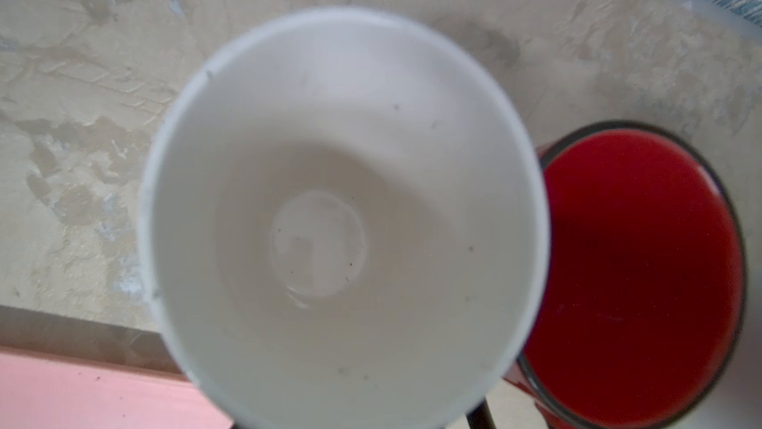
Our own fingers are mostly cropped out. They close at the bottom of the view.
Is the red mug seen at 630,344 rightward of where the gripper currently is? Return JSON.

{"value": true}

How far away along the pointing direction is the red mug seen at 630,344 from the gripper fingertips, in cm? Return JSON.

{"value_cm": 2.2}

